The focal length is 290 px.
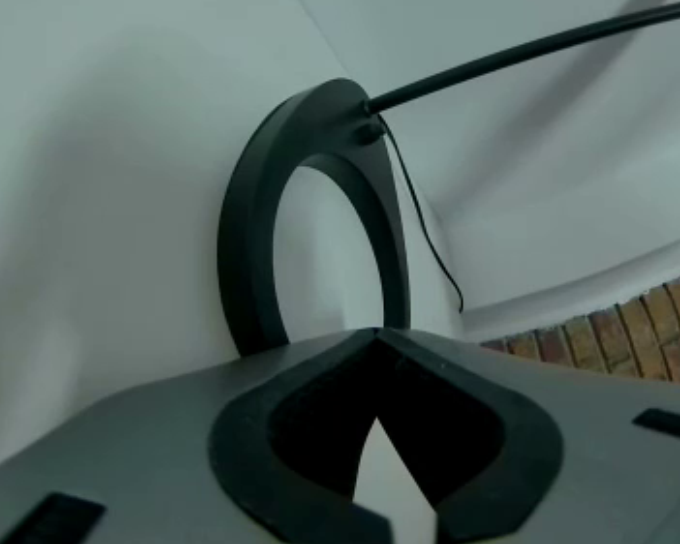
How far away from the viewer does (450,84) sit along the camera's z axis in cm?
14.2

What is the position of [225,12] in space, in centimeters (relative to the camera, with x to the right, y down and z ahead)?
(-5.5, -11.0, 9.3)

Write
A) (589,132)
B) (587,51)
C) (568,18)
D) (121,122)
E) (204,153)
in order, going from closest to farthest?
(121,122) < (204,153) < (568,18) < (587,51) < (589,132)

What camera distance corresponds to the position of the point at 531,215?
39.8 cm

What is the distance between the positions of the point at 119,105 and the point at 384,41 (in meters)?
0.23

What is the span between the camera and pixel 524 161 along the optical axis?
32.5cm

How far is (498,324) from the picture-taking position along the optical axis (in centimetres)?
50.3

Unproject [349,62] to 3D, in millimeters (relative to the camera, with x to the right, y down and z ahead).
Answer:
(6, -189, 221)

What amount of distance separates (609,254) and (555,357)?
0.781 ft

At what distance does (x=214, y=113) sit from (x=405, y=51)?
8.28 inches

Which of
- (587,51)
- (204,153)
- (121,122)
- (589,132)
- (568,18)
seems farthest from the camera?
(589,132)

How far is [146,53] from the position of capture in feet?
0.21

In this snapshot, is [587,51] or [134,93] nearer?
[134,93]

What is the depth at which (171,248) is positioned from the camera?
74 millimetres

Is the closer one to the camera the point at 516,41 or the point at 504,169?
the point at 516,41

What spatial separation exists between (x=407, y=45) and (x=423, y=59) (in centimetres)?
2.1

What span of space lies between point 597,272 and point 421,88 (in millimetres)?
378

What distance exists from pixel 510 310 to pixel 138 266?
492 mm

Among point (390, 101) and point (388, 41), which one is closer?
point (390, 101)

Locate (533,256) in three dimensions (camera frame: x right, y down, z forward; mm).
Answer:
(284, -10, 384)

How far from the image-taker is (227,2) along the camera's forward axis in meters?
0.09

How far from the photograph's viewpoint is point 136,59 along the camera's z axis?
0.06 metres

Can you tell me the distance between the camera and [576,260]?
34.8cm
